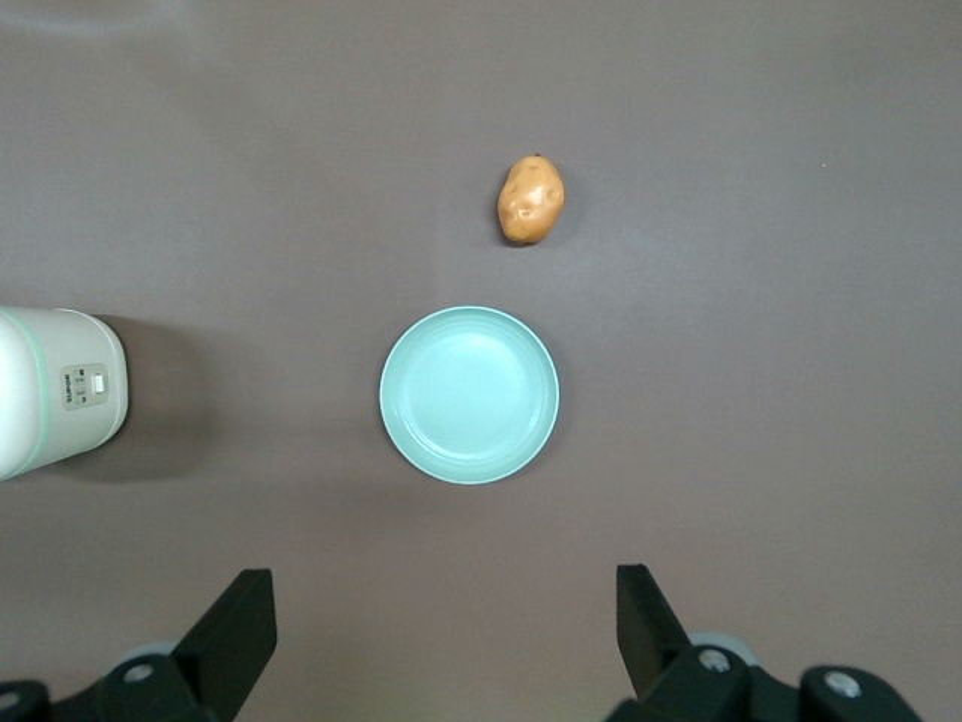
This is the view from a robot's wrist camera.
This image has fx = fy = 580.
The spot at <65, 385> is 12 cm above the table.
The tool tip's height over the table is 51 cm.
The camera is 66 cm above the table.
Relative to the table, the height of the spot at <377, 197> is 0 cm.
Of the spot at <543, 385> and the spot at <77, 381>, the spot at <543, 385> is lower.
